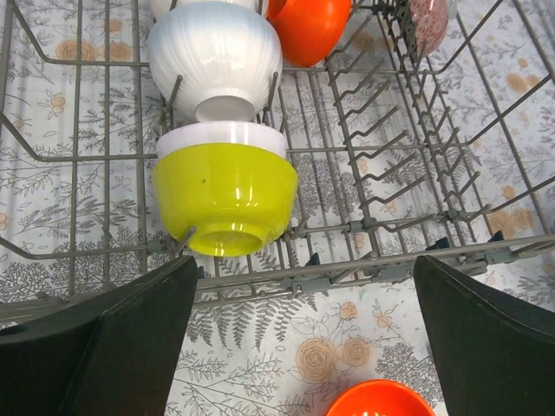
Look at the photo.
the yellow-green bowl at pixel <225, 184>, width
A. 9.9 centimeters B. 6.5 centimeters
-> A
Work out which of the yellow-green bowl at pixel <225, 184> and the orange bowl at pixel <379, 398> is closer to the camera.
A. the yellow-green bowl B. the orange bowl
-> A
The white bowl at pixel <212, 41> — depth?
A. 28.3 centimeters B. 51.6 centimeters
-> A
